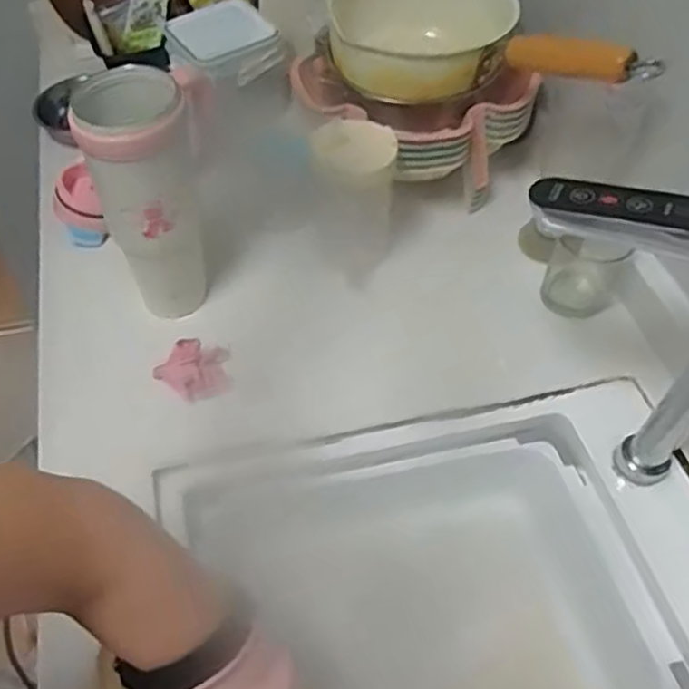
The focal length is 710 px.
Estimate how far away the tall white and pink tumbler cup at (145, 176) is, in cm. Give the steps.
Opposite edges: (115, 68), (186, 315)
Physical span ≈ 24.1 cm
Span in the image = √((186 − 115)² + (315 − 68)²) = 257 px
Distance from the camera = focal length × physical span / span in the image = 710 × 24.1 / 257 = 66.6 cm
